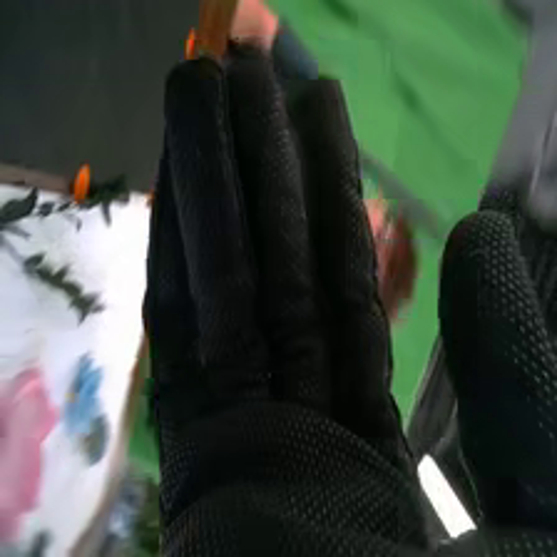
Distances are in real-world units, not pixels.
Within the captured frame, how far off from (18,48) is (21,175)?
0.145 feet

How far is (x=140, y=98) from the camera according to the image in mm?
271

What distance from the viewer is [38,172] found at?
186mm

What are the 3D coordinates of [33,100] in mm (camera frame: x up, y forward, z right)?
(61, 171, -152)

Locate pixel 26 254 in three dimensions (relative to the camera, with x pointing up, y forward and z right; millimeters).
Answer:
(8, 193, -177)

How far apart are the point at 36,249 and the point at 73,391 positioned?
0.403 feet

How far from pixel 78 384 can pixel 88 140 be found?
6.11 inches

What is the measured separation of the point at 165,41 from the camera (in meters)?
0.288

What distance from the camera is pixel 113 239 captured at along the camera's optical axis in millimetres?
285

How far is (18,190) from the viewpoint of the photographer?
177mm

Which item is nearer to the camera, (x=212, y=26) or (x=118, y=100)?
(x=118, y=100)

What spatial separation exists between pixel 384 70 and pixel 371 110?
0.357 feet

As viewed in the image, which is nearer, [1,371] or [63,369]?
[1,371]

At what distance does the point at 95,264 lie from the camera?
269 mm

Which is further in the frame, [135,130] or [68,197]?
[135,130]

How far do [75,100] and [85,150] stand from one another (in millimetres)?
27

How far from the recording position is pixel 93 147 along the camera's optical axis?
0.227m

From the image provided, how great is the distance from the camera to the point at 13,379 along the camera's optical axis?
0.690 feet

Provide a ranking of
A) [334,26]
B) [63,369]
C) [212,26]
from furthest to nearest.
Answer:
1. [334,26]
2. [212,26]
3. [63,369]

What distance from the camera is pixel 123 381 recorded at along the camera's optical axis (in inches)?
15.57

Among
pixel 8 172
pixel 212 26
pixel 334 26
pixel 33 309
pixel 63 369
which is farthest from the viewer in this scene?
pixel 334 26

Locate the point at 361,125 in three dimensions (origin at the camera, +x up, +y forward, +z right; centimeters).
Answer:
(41.0, 135.3, 38.9)
